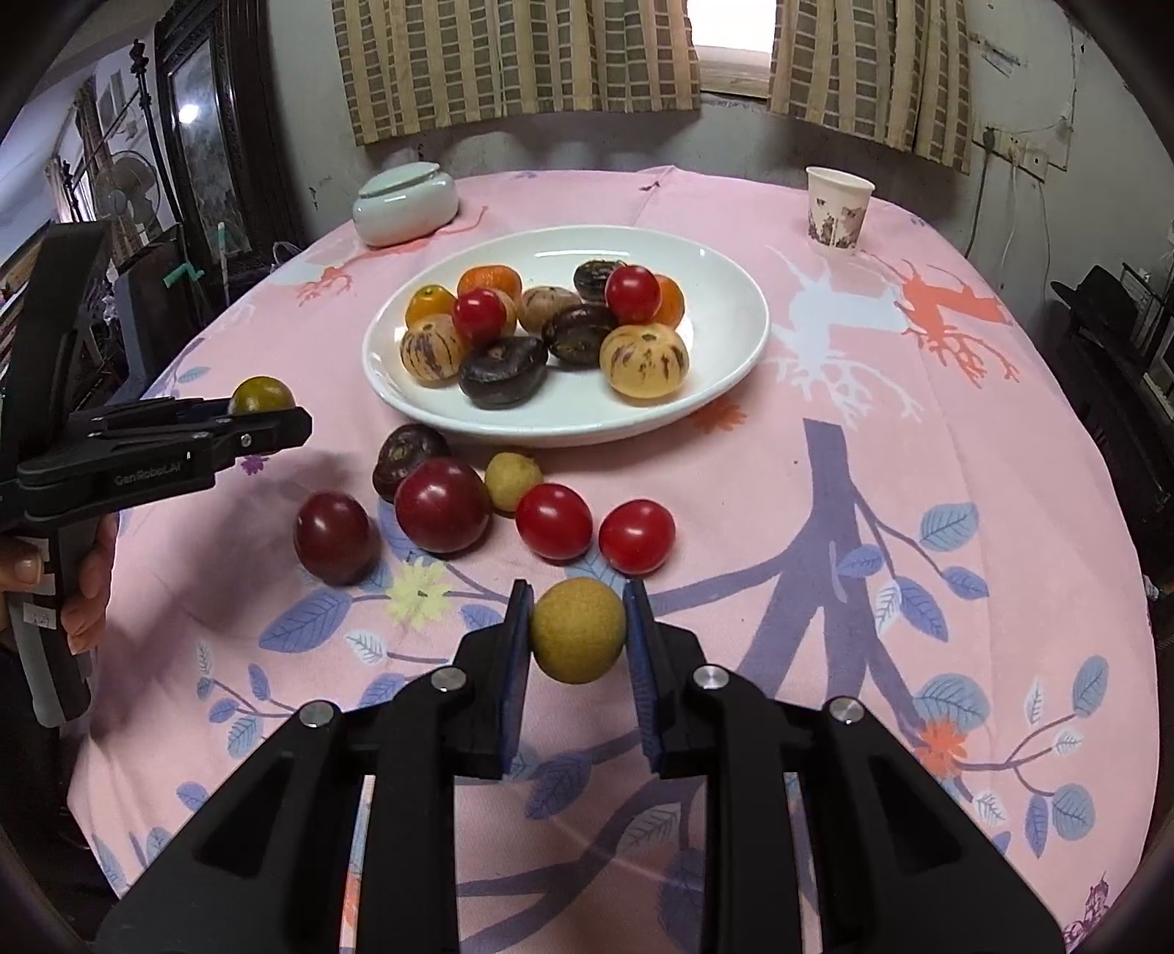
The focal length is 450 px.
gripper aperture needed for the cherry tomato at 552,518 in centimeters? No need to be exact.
3 cm

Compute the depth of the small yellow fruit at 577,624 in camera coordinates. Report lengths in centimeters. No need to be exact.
10 cm

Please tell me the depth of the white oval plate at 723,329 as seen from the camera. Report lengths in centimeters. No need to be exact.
27 cm

